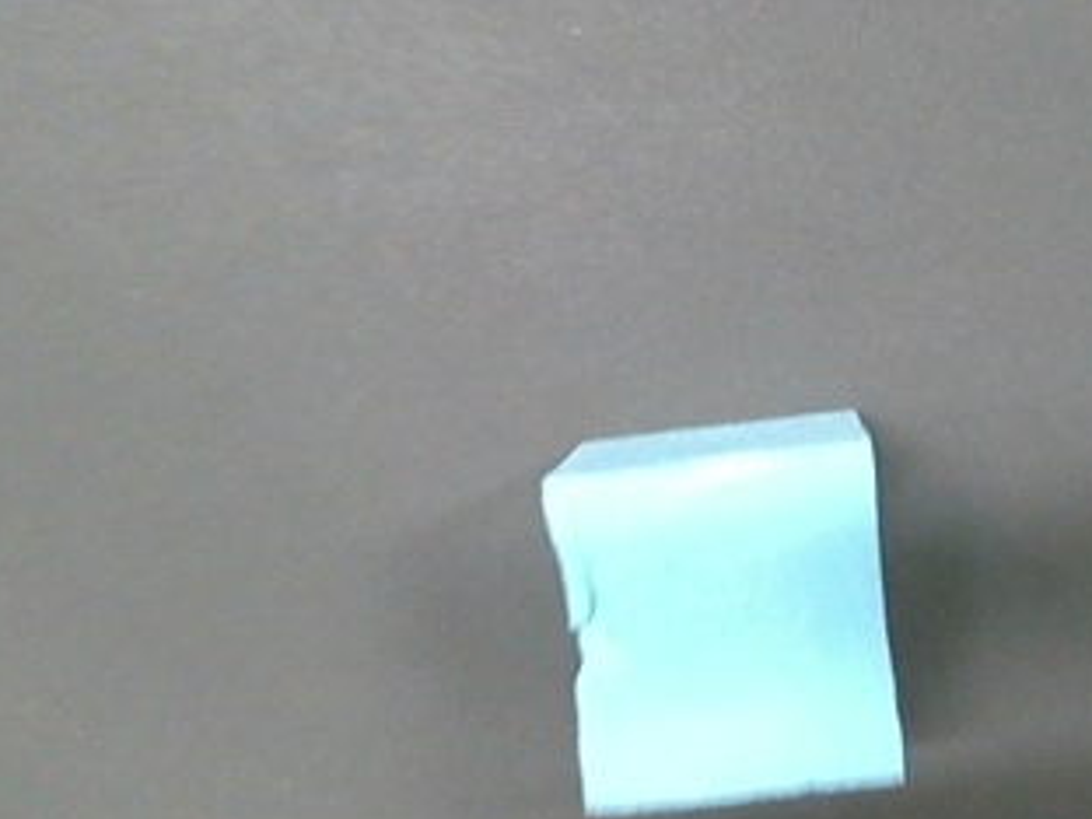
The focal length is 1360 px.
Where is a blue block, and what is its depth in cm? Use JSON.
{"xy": [719, 544], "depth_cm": 22.9}
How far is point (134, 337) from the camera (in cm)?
28.7
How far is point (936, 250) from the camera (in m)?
0.278
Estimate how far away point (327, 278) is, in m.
0.283
